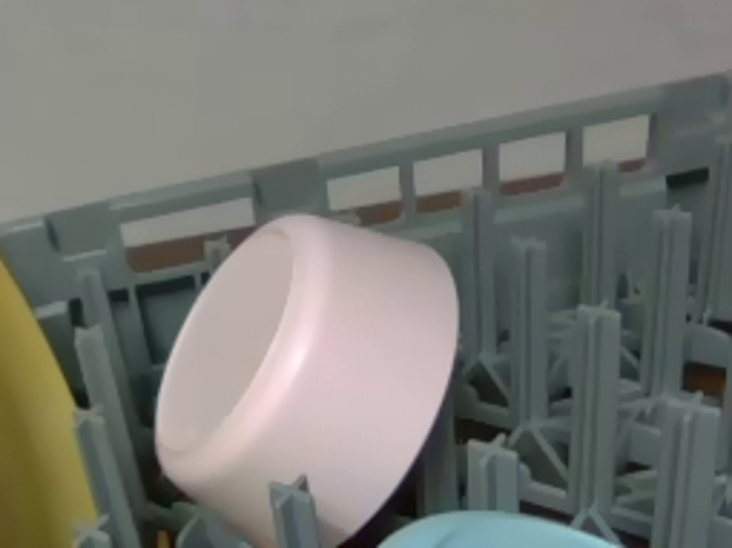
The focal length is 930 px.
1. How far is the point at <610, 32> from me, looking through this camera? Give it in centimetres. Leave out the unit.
60.4
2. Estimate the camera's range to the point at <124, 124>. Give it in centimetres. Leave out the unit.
57.4
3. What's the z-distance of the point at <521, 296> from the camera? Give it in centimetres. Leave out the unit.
38.8
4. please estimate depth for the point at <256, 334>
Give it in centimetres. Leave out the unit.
29.1
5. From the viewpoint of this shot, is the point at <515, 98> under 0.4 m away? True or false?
False.
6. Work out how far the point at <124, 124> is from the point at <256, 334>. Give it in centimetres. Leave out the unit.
32.6
